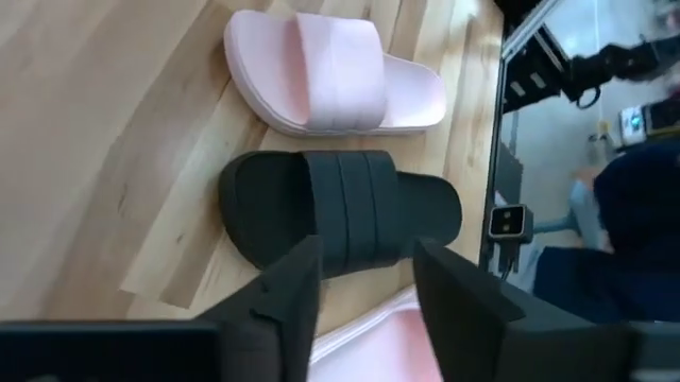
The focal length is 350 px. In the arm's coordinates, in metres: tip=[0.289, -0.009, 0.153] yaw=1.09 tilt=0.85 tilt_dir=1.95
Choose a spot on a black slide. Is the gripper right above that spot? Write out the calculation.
Black slide: at (340, 212)
Where the gripper would land: (209, 271)
Offset right in the picture: about 0.076 m
Offset up in the picture: about 0.043 m
Picture right, in the arm's axes = (cos(yaw), sin(yaw)) = (cos(1.09), sin(1.09)) = (0.462, 0.887)
Picture up, in the arm's axes = (-sin(yaw), cos(yaw)) = (-0.887, 0.462)
Move = offset right * picture right + offset up * picture up = 0.076 * (0.462, 0.887) + 0.043 * (-0.887, 0.462) = (-0.003, 0.087) m
Target = tip + move = (0.289, -0.009) + (-0.003, 0.087) = (0.286, 0.078) m
Distance to move = sqrt((-0.003)^2 + 0.087^2) = 0.087 m
Lined up (within 0.02 m)? 0.087 >= 0.02, so no
